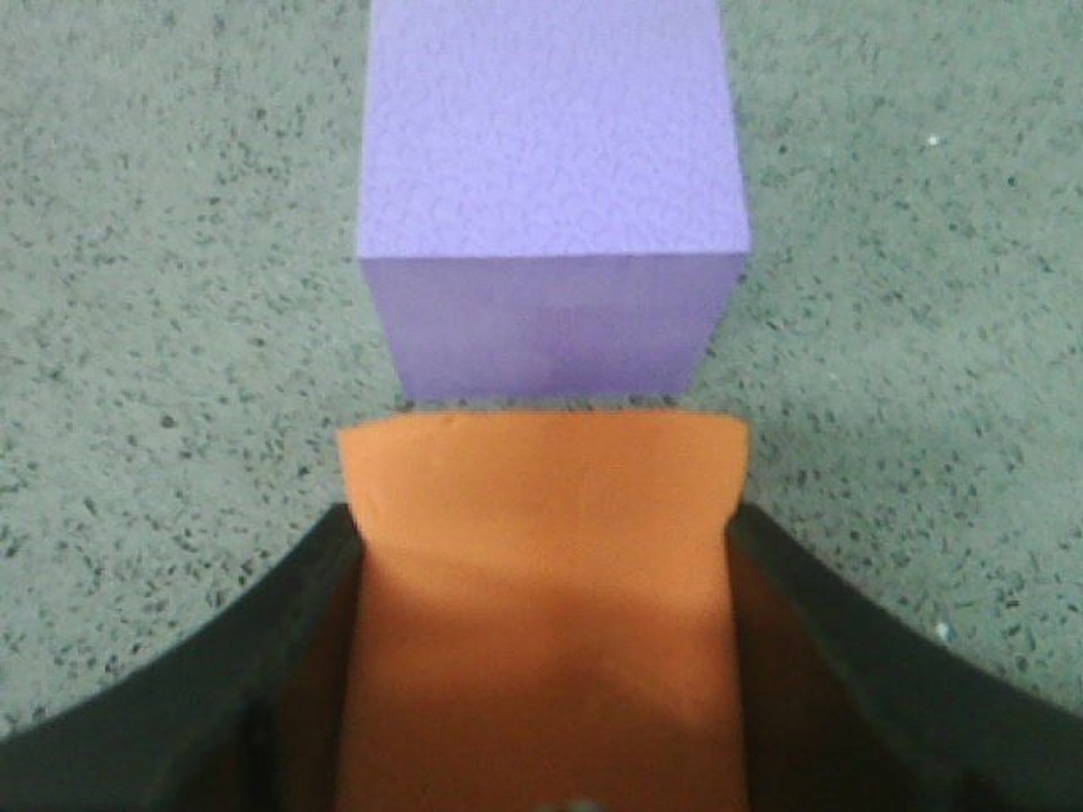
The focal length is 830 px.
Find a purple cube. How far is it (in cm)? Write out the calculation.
Pixel: (554, 237)
Endpoints: (361, 199), (743, 199)
Size in the image = 743 - 361 = 382 px
True size ≈ 5.9 cm
Distance from the camera = focal length × true size / size in the image = 830 × 5.9 / 382 = 12.8 cm
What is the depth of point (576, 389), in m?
0.174
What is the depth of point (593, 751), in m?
0.099
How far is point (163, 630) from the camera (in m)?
0.158
